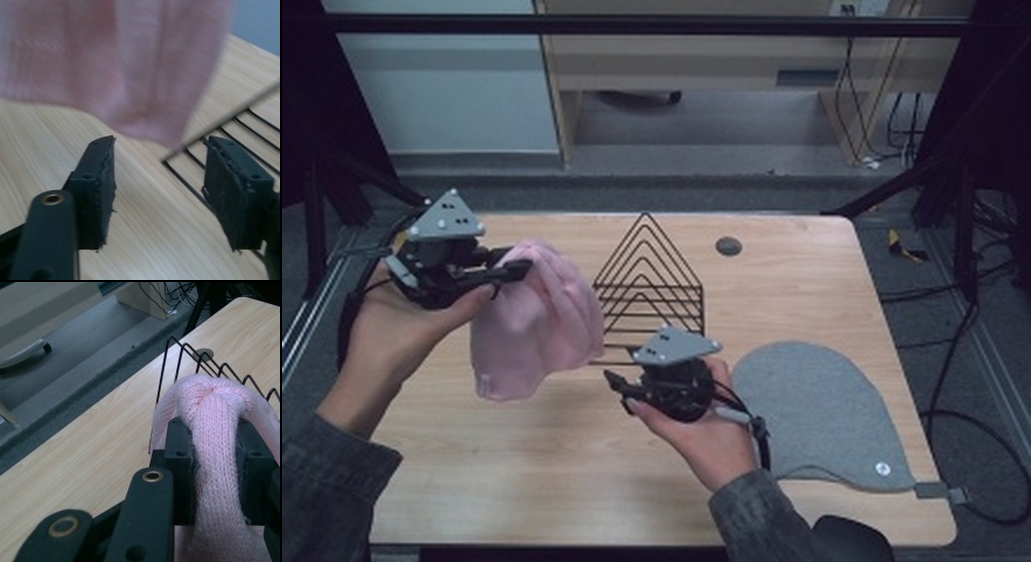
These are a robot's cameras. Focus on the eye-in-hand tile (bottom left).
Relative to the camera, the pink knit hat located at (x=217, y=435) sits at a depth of 0.3 ft.
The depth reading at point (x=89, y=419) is 1.7 ft.
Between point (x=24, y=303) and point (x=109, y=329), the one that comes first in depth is point (x=24, y=303).
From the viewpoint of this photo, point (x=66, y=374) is 5.4 ft away.
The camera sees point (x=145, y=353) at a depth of 5.1 ft.
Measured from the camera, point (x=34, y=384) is 5.5 ft away.
